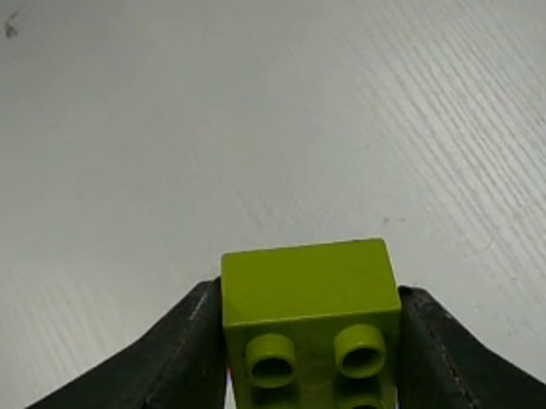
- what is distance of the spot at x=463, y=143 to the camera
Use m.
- 0.357 m
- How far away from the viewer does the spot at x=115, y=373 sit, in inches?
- 3.9 in
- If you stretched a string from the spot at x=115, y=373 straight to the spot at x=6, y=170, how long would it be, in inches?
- 13.3 in
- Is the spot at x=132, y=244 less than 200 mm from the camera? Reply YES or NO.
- NO
